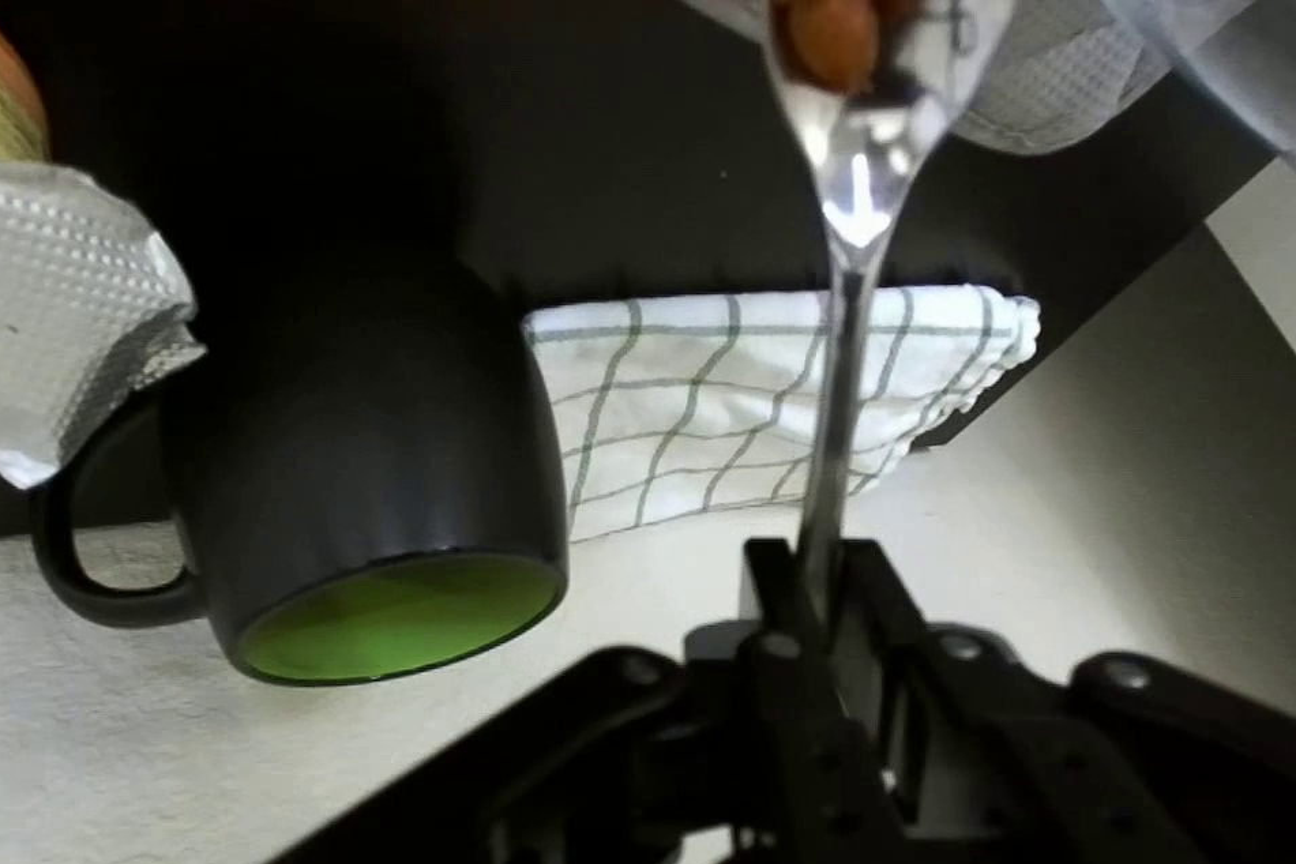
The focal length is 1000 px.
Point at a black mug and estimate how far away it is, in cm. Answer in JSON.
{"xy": [356, 420], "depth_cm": 23.0}
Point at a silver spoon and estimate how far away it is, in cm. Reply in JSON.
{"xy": [871, 134], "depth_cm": 13.5}
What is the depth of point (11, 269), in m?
0.171
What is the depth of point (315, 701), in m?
0.384
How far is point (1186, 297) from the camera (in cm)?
61.8
